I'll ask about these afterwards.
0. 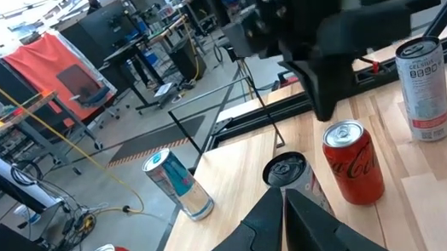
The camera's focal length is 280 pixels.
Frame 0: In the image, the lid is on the right.
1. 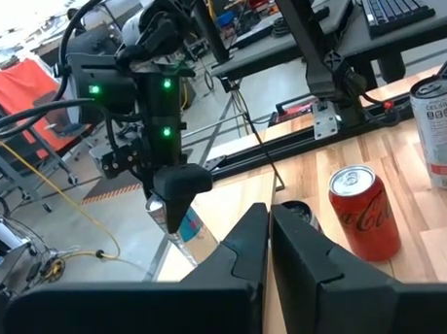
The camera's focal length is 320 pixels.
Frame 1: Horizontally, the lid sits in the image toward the right.
